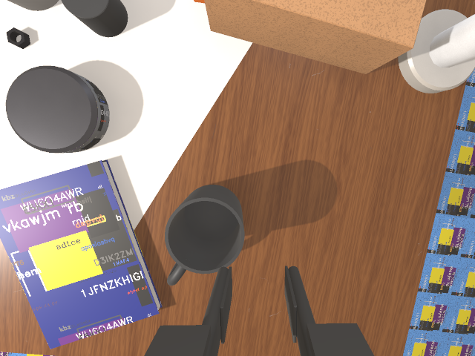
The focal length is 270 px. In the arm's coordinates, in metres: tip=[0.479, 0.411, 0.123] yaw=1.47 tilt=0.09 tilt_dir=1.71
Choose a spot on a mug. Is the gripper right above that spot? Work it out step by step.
Mug: pixel (205, 232)
Going straight down, the gripper lands at: (243, 198)
Gap right in the image ≈ -0.046 m
Gap up in the image ≈ -0.041 m
Image right, in the arm's axes = (cos(yaw), sin(yaw)) = (cos(1.47), sin(1.47)) = (0.101, 0.995)
Image up, in the arm's axes = (-sin(yaw), cos(yaw)) = (-0.995, 0.101)
Move = gap right × image right + gap up × image up = -0.046 × (0.101, 0.995) + (-0.041) × (-0.995, 0.101) = (0.036, -0.050) m
Target = tip + move = (0.479, 0.411) + (0.036, -0.050) = (0.515, 0.361) m
Distance to move = √(0.036² + (-0.050)²) = 0.062 m
Lined up (within 0.02 m)? 0.062 ≥ 0.02, so no
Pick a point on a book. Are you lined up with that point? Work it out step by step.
Book: pixel (74, 252)
Going straight down, the gripper lands at: (243, 198)
Gap right in the image ≈ -0.189 m
Gap up in the image ≈ -0.055 m
Image right, in the arm's axes = (cos(yaw), sin(yaw)) = (cos(1.47), sin(1.47)) = (0.101, 0.995)
Image up, in the arm's axes = (-sin(yaw), cos(yaw)) = (-0.995, 0.101)
Move = gap right × image right + gap up × image up = -0.189 × (0.101, 0.995) + (-0.055) × (-0.995, 0.101) = (0.036, -0.194) m
Target = tip + move = (0.479, 0.411) + (0.036, -0.194) = (0.515, 0.217) m
Distance to move = √(0.036² + (-0.194)²) = 0.197 m
Lined up (within 0.02 m)? 0.197 ≥ 0.02, so no
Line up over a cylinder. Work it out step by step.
Cylinder: pixel (99, 15)
Going straight down, the gripper lands at: (243, 198)
Gap right in the image ≈ -0.133 m
Gap up in the image ≈ 0.183 m
Image right, in the arm's axes = (cos(yaw), sin(yaw)) = (cos(1.47), sin(1.47)) = (0.101, 0.995)
Image up, in the arm's axes = (-sin(yaw), cos(yaw)) = (-0.995, 0.101)
Move = gap right × image right + gap up × image up = -0.133 × (0.101, 0.995) + 0.183 × (-0.995, 0.101) = (-0.196, -0.114) m
Target = tip + move = (0.479, 0.411) + (-0.196, -0.114) = (0.283, 0.297) m
Distance to move = √((-0.196)² + (-0.114)²) = 0.227 m
Lined up before the move (within 0.02 m)? 0.227 ≥ 0.02, so no
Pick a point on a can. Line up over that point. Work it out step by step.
Can: pixel (56, 110)
Going straight down, the gripper lands at: (243, 198)
Gap right in the image ≈ -0.184 m
Gap up in the image ≈ 0.097 m
Image right, in the arm's axes = (cos(yaw), sin(yaw)) = (cos(1.47), sin(1.47)) = (0.101, 0.995)
Image up, in the arm's axes = (-sin(yaw), cos(yaw)) = (-0.995, 0.101)
Move = gap right × image right + gap up × image up = -0.184 × (0.101, 0.995) + 0.097 × (-0.995, 0.101) = (-0.115, -0.173) m
Target = tip + move = (0.479, 0.411) + (-0.115, -0.173) = (0.364, 0.238) m
Distance to move = √((-0.115)² + (-0.173)²) = 0.208 m
Lined up before the move (within 0.02 m)? 0.208 ≥ 0.02, so no
